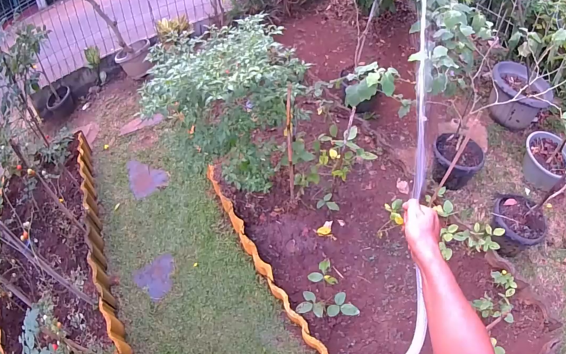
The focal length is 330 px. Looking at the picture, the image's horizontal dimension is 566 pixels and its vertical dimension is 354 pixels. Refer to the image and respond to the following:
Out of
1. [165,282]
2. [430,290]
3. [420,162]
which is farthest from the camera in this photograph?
[165,282]

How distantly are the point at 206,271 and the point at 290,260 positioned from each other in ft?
1.530

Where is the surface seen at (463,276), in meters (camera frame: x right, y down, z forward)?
(0.920, 0.542, 1.459)

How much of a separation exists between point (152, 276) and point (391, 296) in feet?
4.224

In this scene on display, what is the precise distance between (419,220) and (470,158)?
1.732 m

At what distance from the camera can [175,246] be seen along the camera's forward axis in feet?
5.888

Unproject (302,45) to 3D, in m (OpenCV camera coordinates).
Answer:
(0.169, -1.329, 3.121)

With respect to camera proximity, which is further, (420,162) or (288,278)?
(288,278)

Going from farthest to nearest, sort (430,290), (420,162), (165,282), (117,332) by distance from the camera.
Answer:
(165,282) → (117,332) → (420,162) → (430,290)

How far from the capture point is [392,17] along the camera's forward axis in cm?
313.1

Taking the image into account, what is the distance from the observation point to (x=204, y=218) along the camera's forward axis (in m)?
1.933

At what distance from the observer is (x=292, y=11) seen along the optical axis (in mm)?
3483

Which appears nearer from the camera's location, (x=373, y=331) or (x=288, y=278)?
(x=373, y=331)

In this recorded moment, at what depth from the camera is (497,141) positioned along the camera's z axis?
2.302 m

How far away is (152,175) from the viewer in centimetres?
217.1

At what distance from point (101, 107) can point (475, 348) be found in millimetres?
3326

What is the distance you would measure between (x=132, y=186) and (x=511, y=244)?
7.977 ft

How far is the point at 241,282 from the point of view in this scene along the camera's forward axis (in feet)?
5.354

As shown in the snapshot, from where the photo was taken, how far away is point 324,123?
6.943 feet

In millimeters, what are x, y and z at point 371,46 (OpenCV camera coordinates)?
(874, -1346, 3056)

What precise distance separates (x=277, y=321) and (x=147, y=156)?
1506 millimetres

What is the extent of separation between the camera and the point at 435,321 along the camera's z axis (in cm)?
44.2

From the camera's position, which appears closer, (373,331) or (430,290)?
(430,290)
